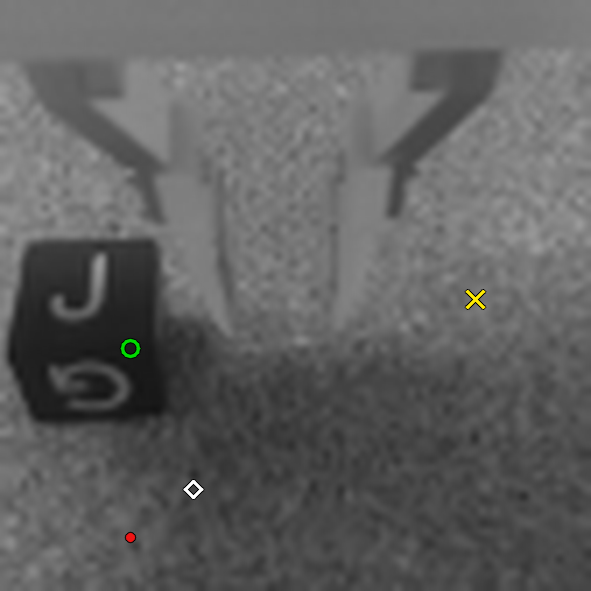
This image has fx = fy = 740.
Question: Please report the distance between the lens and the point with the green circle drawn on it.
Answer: about 17.6 cm

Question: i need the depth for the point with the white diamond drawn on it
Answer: about 18.6 cm

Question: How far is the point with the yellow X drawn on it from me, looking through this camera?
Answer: about 23.1 cm

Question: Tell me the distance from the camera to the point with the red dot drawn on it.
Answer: about 17.7 cm

